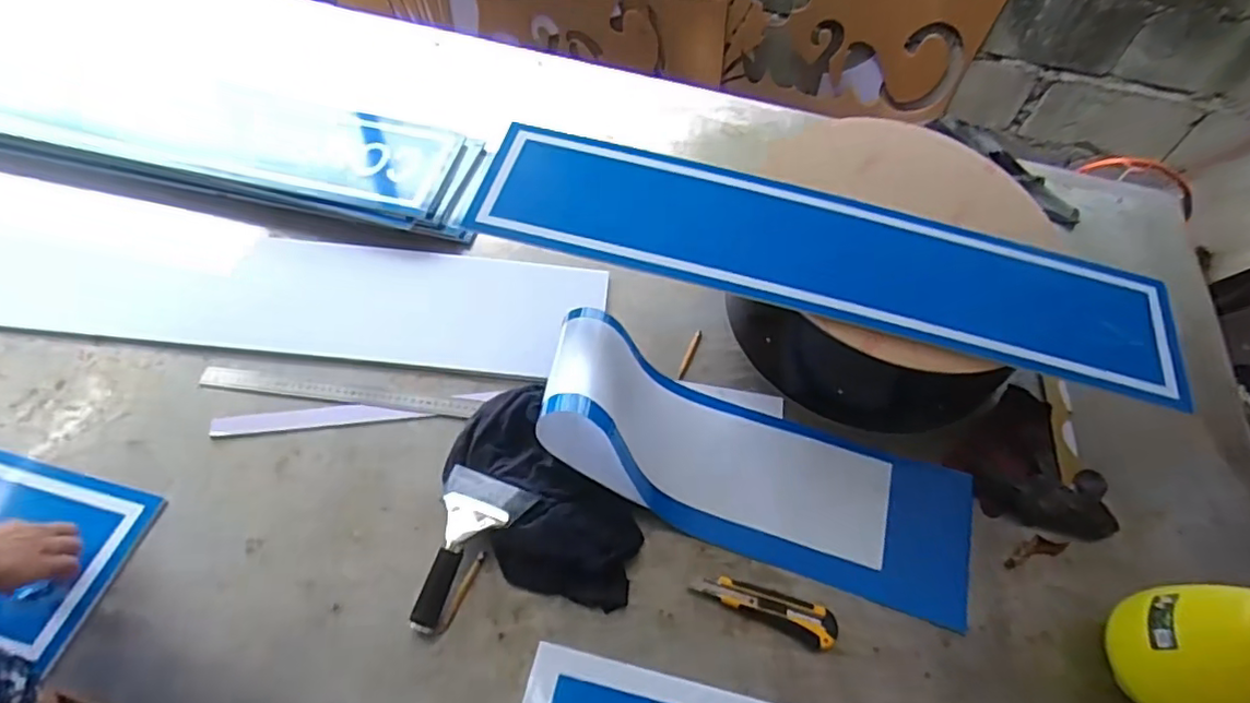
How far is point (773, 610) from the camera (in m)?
0.733
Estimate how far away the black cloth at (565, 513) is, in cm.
77.5
